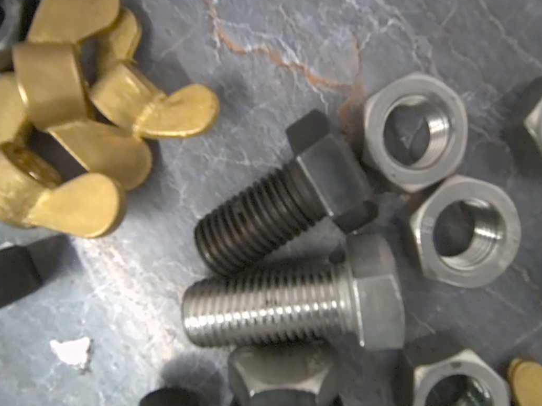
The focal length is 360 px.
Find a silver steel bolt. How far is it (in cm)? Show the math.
Location: (300, 303)
Opposite edges: (185, 292), (400, 292)
Span in the image = 400 - 185 = 215 px
Actual span: about 4.8 cm
Depth = focal length * actual span / span in the image = 360 * 4.8 / 215 = 8.0 cm
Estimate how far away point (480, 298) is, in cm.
9.4
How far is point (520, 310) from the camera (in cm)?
9.4
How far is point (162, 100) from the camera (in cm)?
7.9
